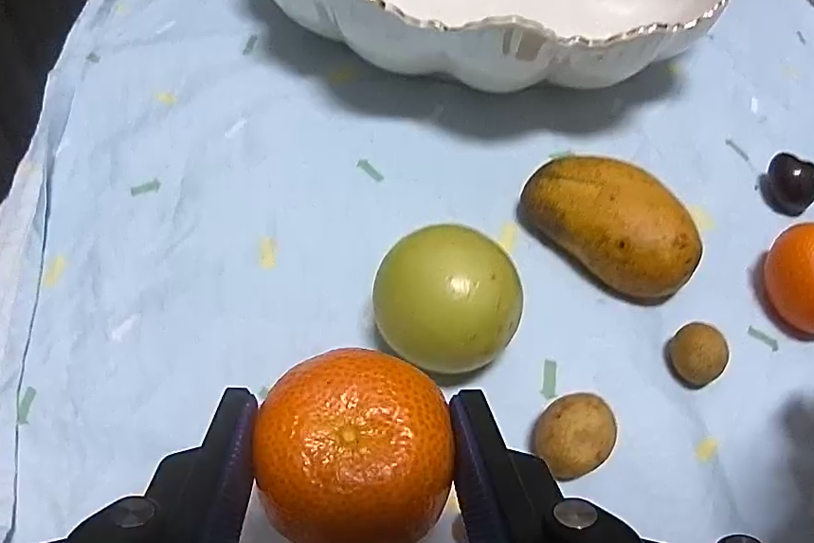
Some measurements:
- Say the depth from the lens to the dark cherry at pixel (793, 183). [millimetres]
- Approx. 215 mm.
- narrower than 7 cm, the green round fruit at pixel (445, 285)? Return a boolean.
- True
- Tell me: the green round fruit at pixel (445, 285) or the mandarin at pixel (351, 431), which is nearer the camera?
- The mandarin.
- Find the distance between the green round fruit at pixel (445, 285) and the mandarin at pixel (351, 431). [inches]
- Approx. 3.0 in.
